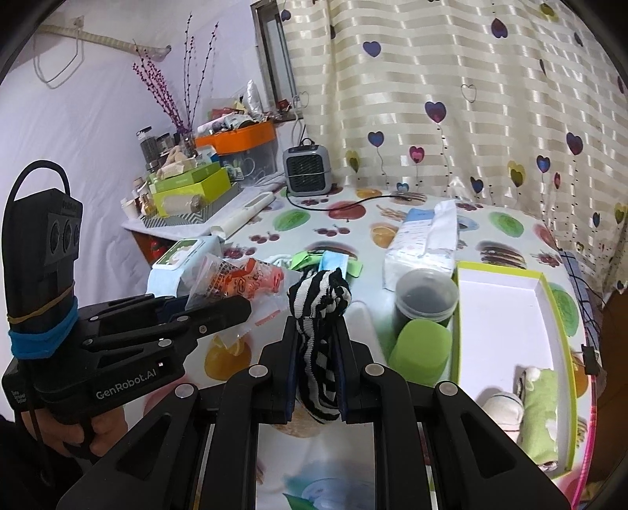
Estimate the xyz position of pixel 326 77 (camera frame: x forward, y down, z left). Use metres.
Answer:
(0.518, -0.507, -0.040)

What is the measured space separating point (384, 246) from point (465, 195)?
0.413 m

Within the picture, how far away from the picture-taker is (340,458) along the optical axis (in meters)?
0.161

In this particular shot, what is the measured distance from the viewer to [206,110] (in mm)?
690

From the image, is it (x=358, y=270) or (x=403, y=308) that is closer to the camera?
(x=403, y=308)

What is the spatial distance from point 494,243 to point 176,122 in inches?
45.60

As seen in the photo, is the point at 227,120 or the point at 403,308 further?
the point at 227,120

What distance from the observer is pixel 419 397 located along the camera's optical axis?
6.7cm

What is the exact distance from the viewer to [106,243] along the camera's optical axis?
0.827 m

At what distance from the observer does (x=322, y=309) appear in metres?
0.106

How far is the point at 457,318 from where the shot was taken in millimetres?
224

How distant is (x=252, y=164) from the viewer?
31.37 inches

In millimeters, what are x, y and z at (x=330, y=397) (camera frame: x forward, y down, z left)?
(100, 62, -8)

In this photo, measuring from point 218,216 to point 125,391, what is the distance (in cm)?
63.8

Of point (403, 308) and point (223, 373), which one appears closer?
point (403, 308)

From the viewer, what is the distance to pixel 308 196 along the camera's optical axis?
0.628 m

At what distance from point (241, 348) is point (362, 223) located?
0.327 m

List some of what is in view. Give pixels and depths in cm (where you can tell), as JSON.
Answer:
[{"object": "dark lidded tub", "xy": [426, 290], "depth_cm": 22.9}, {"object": "black-and-white striped sock", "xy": [318, 314], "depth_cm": 10.5}, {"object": "green cup", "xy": [420, 345], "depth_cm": 17.9}, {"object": "green cloth", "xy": [542, 412]}]
